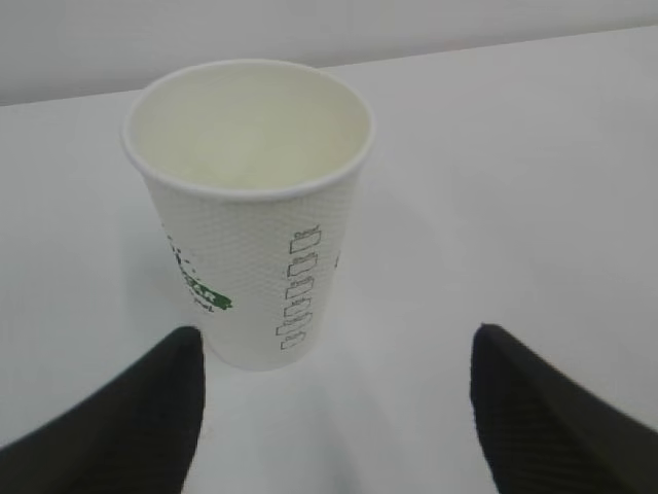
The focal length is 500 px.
Query: checking depth order, the cup @ column 251, row 206 or point column 620, row 69 nearer the camera? It may not be in the frame, in which case answer "N/A".
Result: cup @ column 251, row 206
